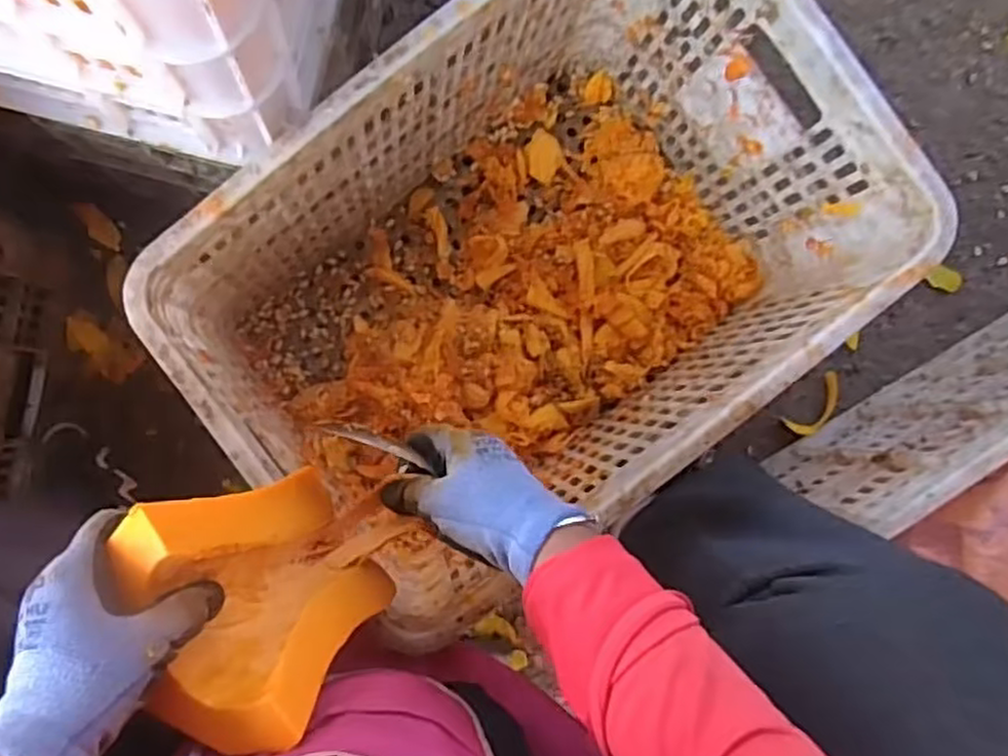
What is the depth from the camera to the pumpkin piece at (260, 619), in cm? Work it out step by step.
Opposite edges: (229, 493), (291, 750)
Actual size across the line of sight ≈ 16.6 cm
Apparent size = √((291 − 229)² + (750 − 493)²) = 264 px
Focal length ≈ 760 px
Depth = focal length × actual size / apparent size = 760 × 16.6 / 264 = 47.8 cm
